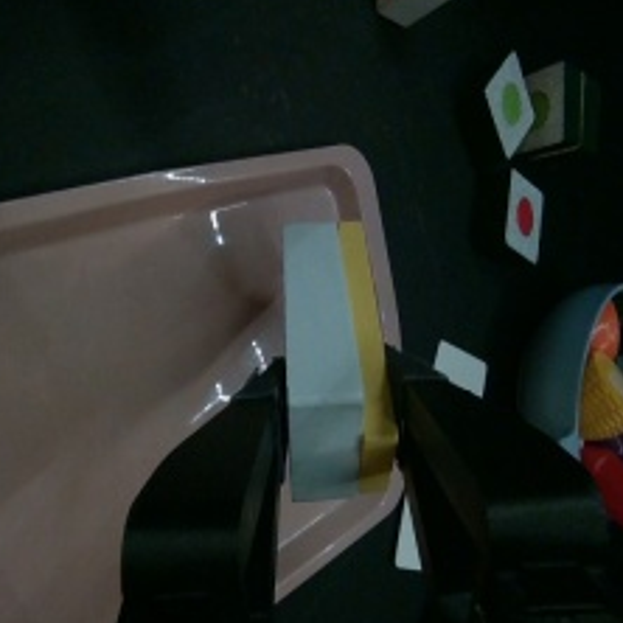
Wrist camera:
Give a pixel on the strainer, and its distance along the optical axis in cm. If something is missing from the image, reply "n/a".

n/a

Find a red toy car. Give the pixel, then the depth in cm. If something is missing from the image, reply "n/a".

n/a

